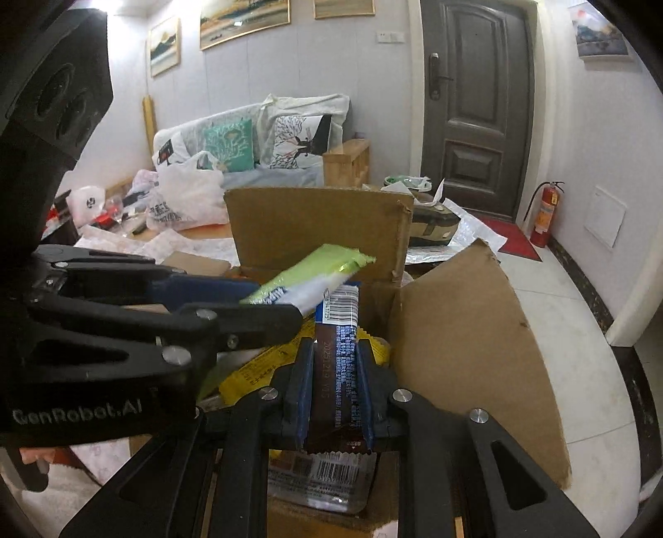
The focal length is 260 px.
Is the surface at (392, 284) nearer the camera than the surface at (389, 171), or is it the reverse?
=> That would be the surface at (392, 284).
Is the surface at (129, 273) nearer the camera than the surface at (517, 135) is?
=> Yes
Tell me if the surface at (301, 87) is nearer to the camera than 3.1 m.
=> Yes
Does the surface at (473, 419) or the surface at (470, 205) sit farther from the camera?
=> The surface at (470, 205) sits farther back.
